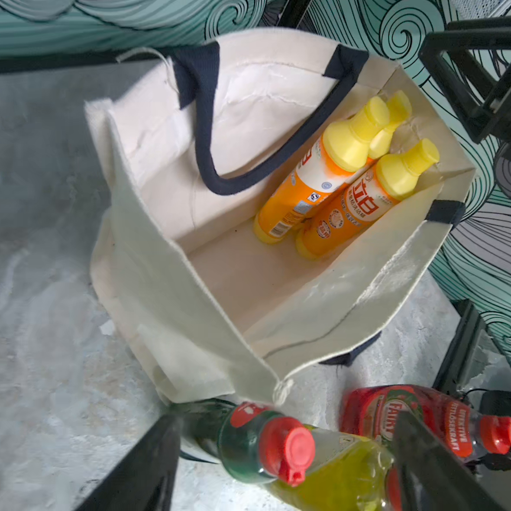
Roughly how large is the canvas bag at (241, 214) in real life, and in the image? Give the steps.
Real span ≈ 40.7 cm
Opposite edges: (105, 307), (422, 92)
Span in the image = √((422 - 105)² + (307 - 92)²) = 383 px
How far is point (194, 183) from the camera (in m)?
0.273
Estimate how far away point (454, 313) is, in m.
0.652
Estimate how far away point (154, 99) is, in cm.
15.6
